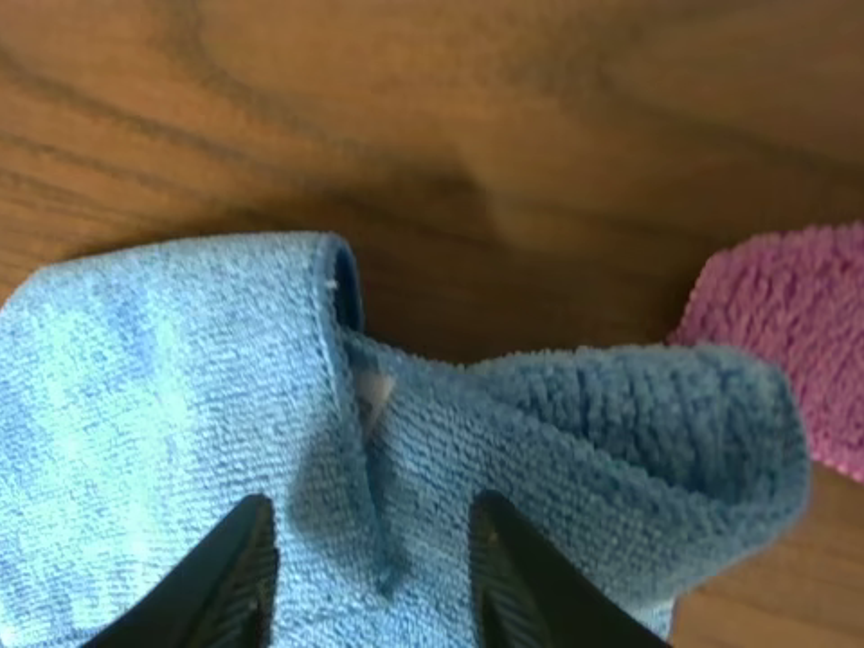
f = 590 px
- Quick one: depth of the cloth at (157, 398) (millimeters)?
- 134 mm
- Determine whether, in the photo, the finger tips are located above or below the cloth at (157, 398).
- Below
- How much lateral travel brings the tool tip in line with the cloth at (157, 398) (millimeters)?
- Left 48 mm
